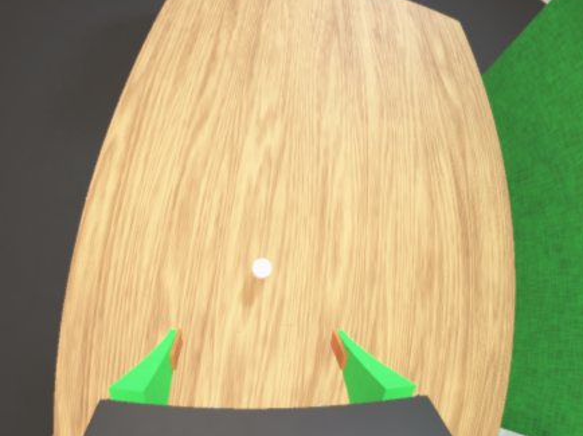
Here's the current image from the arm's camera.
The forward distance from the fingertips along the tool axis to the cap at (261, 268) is 5 inches.
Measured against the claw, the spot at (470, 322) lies right.
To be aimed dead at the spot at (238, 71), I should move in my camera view up.
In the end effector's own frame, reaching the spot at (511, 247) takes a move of 13 inches right, 0 inches up and 6 inches forward.
